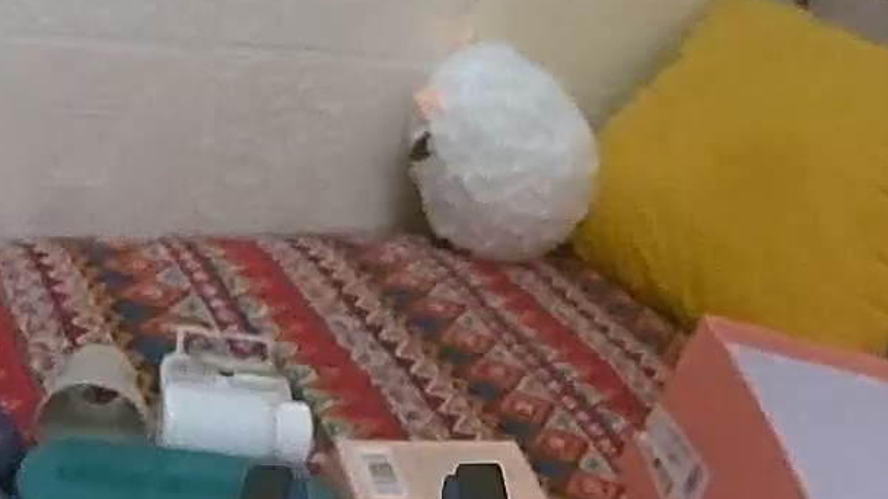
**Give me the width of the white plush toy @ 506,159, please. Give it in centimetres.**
15.7

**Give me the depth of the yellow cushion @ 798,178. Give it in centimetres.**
87.7

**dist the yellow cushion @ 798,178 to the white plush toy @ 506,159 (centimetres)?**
25.5

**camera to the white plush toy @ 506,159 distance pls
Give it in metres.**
0.861

